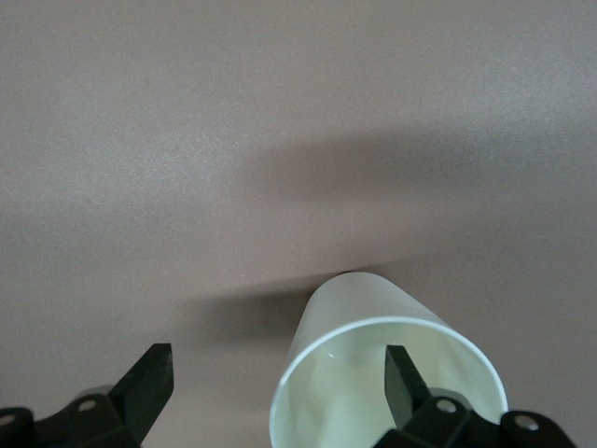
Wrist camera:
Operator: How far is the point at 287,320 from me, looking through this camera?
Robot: 19.8 cm.
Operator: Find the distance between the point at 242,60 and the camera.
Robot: 17.5 cm.
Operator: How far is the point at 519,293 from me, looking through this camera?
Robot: 19.6 cm.
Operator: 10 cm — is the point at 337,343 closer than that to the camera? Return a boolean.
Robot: False
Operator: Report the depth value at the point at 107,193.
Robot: 18.6 cm.
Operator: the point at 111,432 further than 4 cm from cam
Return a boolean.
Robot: True
